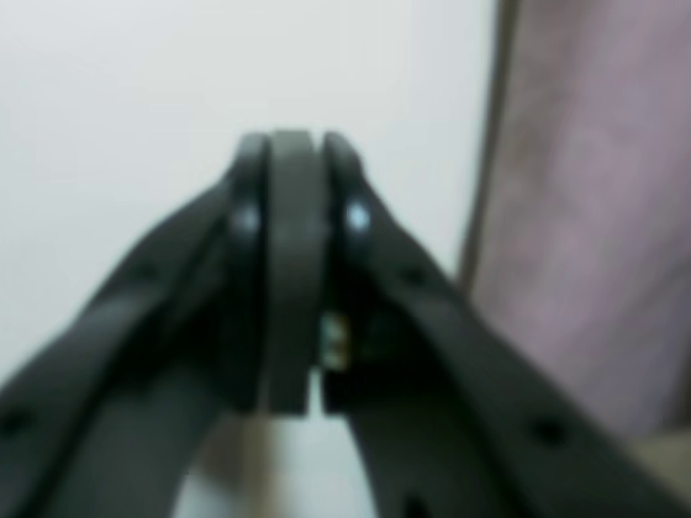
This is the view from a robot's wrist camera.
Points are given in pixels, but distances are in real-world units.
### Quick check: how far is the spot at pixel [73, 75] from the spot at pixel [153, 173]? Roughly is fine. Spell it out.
Twenty-three millimetres.

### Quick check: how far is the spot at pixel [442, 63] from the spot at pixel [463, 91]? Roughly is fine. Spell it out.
Eight millimetres.

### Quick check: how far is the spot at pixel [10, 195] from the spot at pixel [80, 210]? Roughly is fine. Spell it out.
Thirteen millimetres.

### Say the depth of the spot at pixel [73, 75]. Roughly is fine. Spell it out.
One hundred eighteen millimetres.

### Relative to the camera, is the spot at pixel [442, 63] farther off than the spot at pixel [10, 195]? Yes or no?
Yes.

